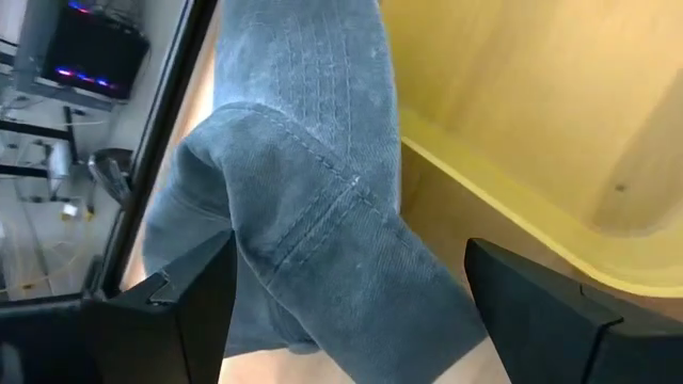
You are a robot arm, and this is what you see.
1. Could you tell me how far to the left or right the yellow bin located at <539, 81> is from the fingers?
7.5 centimeters to the right
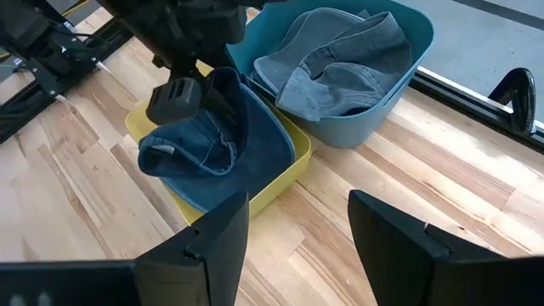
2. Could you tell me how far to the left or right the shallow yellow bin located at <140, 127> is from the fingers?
23.7 centimeters to the left
